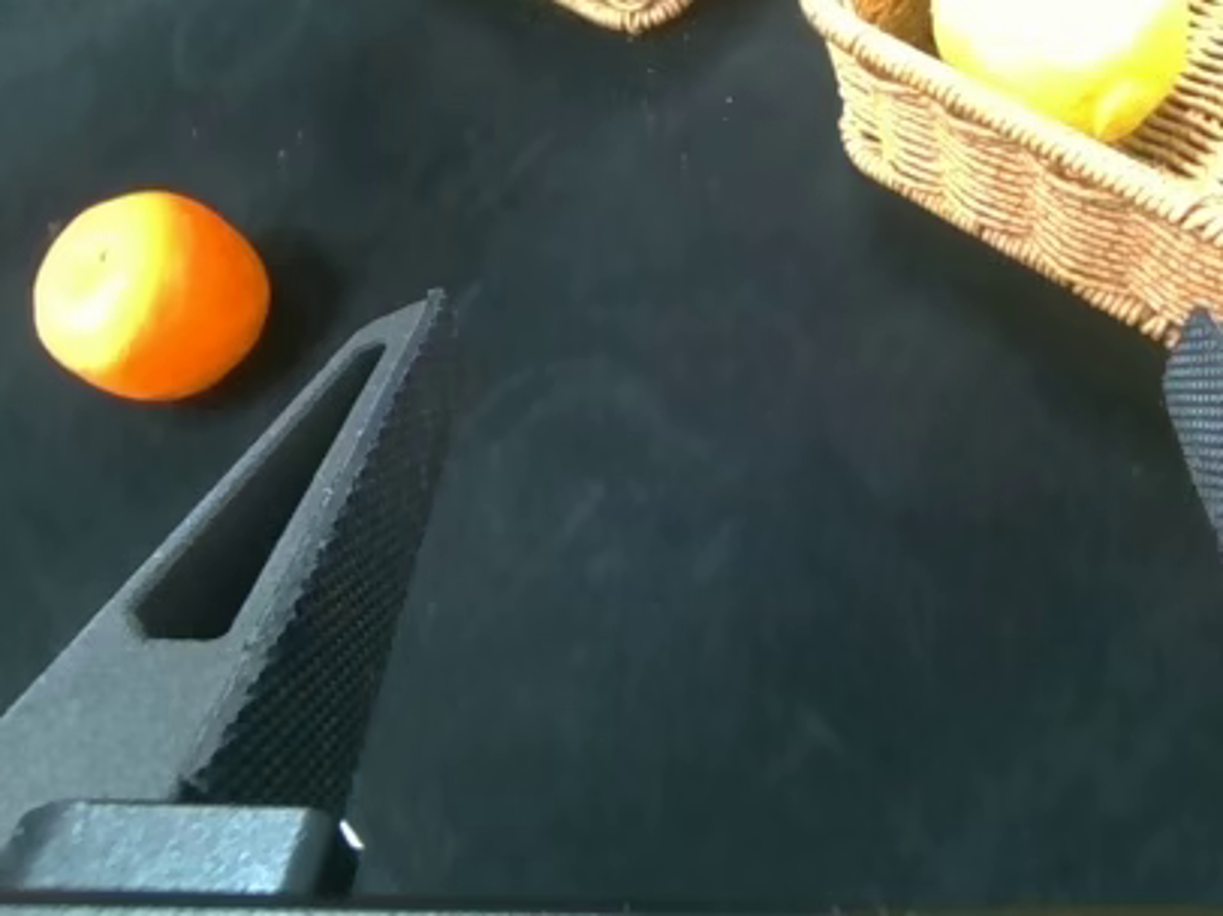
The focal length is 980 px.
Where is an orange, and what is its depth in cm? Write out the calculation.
Location: (155, 287)
Endpoints: (73, 221), (225, 372)
Apparent span = sqrt((225 - 73)^2 + (372 - 221)^2) = 214 px
True span: about 7.4 cm
Distance from the camera = focal length * true span / apparent span = 980 * 7.4 / 214 = 33.9 cm
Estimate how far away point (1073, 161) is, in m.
0.230
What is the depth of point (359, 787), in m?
0.284
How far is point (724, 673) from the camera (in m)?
0.269
